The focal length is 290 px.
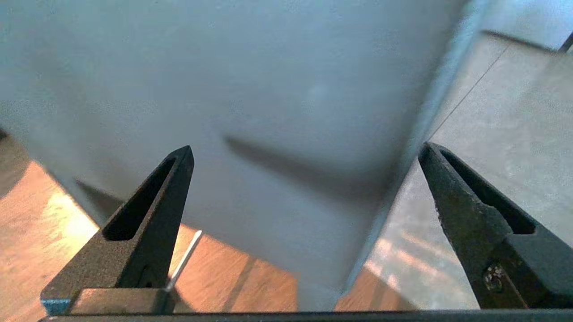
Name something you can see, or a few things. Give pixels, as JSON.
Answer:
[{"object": "grey back panel", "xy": [269, 89]}]

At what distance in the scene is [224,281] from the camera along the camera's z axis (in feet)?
2.402

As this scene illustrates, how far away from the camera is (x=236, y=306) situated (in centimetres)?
69.8

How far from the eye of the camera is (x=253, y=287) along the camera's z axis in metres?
0.725

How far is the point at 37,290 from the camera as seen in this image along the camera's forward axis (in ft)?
2.409

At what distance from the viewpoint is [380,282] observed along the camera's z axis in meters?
0.744

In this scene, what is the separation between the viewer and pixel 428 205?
907mm

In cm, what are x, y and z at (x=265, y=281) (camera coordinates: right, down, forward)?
(-5.9, 30.6, 73.5)

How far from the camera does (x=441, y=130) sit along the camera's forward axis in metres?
1.131

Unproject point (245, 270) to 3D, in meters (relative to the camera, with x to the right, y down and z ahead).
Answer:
(-0.113, 0.282, 0.750)

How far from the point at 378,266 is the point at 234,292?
38.2 centimetres

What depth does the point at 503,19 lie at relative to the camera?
160.1 centimetres
